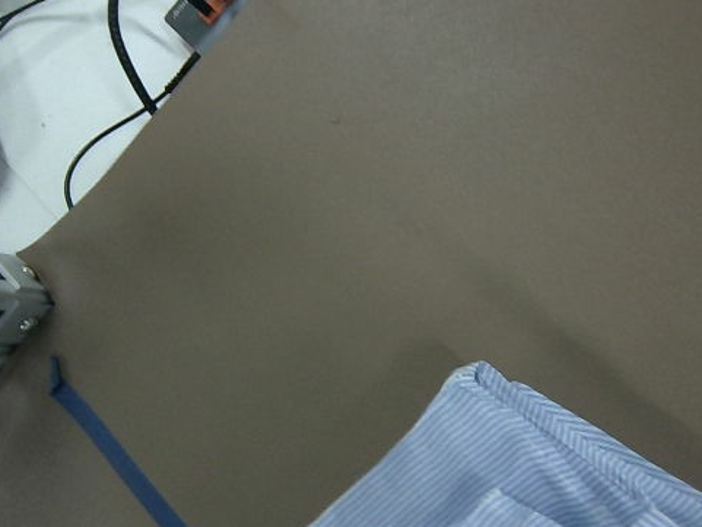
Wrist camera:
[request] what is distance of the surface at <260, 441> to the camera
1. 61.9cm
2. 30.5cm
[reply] 2. 30.5cm
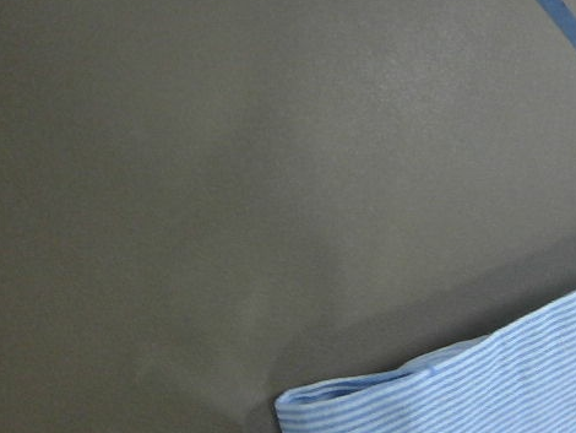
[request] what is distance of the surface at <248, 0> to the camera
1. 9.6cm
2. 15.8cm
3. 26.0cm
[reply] 2. 15.8cm
